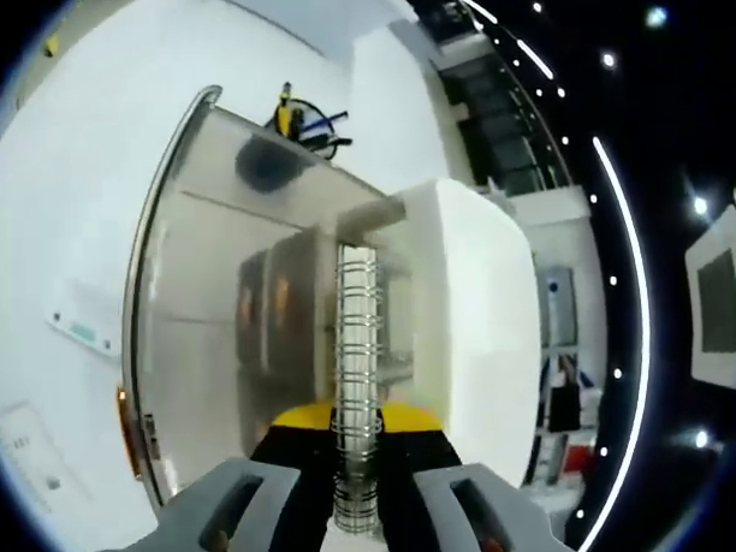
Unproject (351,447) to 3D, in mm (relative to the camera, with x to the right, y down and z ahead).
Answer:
(-5, 60, 75)

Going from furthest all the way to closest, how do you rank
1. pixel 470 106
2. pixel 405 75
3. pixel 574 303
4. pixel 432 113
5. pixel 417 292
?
1. pixel 470 106
2. pixel 574 303
3. pixel 432 113
4. pixel 405 75
5. pixel 417 292

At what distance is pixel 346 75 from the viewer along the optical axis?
501mm

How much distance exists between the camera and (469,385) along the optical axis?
0.106 m

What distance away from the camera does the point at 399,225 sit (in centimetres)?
13.1

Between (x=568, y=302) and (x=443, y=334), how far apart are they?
504.8 cm

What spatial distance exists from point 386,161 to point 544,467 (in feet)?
17.388

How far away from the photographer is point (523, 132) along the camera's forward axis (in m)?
3.783

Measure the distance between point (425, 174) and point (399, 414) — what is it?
769 mm

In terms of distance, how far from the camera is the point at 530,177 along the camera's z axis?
13.333ft

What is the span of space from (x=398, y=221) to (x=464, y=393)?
0.092 meters

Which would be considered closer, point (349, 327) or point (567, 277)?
point (349, 327)

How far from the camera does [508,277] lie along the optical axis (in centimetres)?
15.8

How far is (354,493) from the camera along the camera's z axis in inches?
2.76

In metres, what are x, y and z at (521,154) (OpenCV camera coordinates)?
(3.066, -2.450, 4.005)

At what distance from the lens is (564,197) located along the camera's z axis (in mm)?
3752

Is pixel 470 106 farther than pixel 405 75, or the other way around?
pixel 470 106

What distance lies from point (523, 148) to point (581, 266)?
2.549 meters

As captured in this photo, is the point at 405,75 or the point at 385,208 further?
the point at 405,75

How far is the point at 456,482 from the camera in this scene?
0.050 meters

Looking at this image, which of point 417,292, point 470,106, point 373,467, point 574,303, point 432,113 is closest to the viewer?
point 373,467

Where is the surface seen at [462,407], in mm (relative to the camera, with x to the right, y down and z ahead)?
(44, 60, 101)

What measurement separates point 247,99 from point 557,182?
546.1 centimetres
